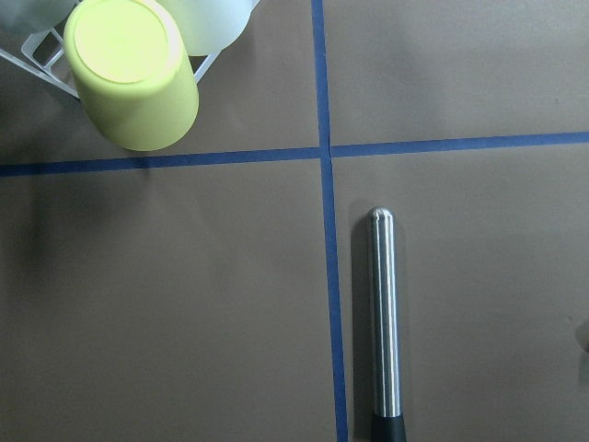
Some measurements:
Tell me how far into the scene the spot at [98, 348] sits, measured from the camera.
1: 36.8 cm 2: 4.0 cm 3: 8.4 cm 4: 17.6 cm
1
camera to the spot at [352, 51] distance pls
1: 17.2 cm 2: 78.8 cm 3: 36.8 cm 4: 8.0 cm
3
From where this photo was taken, how far away is the spot at [327, 15]?
1: 17.7 cm 2: 36.7 cm
2
What's the depth to the spot at [38, 382]?
1: 36.7 cm 2: 53.6 cm
1
How far is the spot at [398, 147] from where the picture was taken?
1: 186.8 cm 2: 108.9 cm 3: 63.5 cm 4: 37.1 cm
4
Tell me the distance between the spot at [38, 382] and the spot at [98, 348].
1: 6.0 cm 2: 3.0 cm
1
How far is the spot at [244, 337] located from the spot at [352, 51]?
1: 13.3 cm 2: 26.4 cm
2
